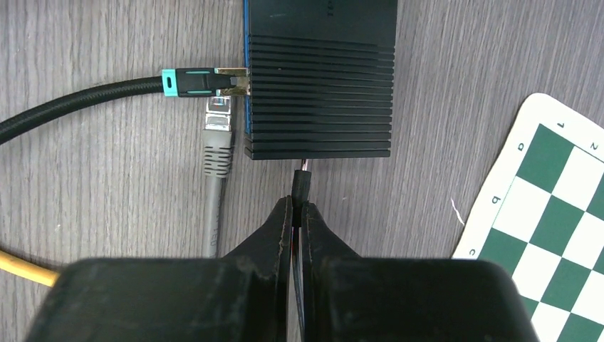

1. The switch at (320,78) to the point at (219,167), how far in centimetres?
They're about 6.3 centimetres apart.
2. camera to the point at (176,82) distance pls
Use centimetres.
Somewhere near 12.4 centimetres.
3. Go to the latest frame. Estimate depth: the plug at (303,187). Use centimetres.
It's 13.7 centimetres away.
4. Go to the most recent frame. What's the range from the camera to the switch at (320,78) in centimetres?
The depth is 12.9 centimetres.
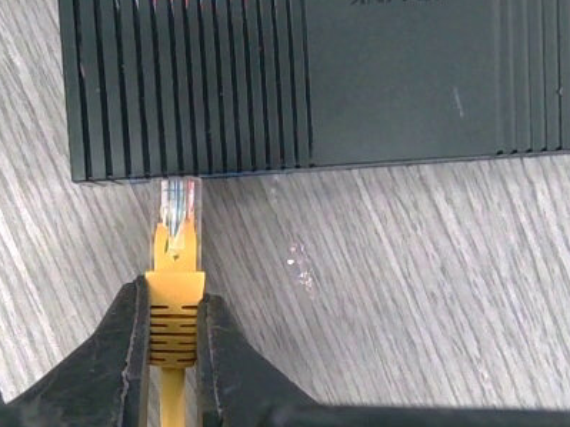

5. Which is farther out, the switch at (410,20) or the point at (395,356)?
The point at (395,356), I'd say.
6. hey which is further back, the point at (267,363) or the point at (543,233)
The point at (543,233) is more distant.
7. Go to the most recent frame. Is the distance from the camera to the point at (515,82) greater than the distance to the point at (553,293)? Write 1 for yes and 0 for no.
0
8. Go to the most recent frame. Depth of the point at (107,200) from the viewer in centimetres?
About 15.0 centimetres.
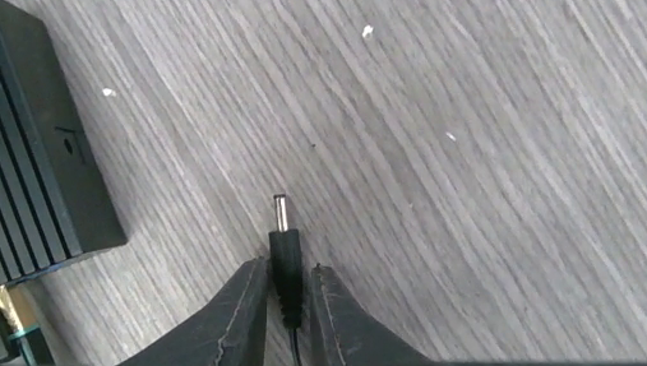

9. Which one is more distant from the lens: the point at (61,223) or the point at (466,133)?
The farther one is the point at (466,133).
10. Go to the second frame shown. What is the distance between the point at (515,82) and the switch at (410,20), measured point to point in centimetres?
It comes to 2.6 centimetres.
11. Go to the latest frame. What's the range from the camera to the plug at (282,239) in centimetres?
About 14.7 centimetres.
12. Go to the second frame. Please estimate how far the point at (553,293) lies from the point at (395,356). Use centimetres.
4.3 centimetres
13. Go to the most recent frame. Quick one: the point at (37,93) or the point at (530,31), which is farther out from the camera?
The point at (530,31) is further.
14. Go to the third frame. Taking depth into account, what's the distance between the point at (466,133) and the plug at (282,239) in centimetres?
That's roughly 5.8 centimetres.
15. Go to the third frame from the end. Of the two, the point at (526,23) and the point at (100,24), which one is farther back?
the point at (526,23)
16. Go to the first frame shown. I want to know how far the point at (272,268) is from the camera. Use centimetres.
It's roughly 7.0 centimetres from the lens.
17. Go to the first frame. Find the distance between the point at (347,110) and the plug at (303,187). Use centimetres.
3.9 centimetres
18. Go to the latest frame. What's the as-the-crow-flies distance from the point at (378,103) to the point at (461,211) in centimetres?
Just about 3.7 centimetres.
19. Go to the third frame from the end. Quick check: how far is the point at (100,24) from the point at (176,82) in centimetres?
About 4.4 centimetres apart.
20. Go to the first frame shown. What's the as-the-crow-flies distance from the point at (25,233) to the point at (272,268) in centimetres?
Best guess: 13.4 centimetres.
